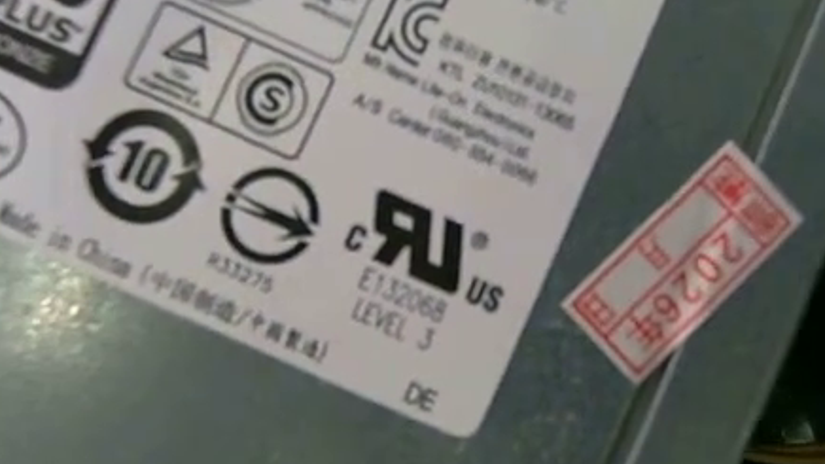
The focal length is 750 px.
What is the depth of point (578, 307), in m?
0.047
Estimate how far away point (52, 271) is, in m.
0.045
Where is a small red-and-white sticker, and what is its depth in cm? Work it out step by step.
Position in the image: (684, 262)
Edge pixels: (598, 346), (769, 179)
Span in pixels = √((769 − 598)² + (346 − 179)²) = 239 px
Physical span ≈ 1.5 cm
Distance from the camera = focal length × physical span / span in pixels = 750 × 1.5 / 239 = 4.7 cm
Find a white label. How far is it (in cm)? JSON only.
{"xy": [288, 38], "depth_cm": 4.7}
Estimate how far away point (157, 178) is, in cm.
4.6
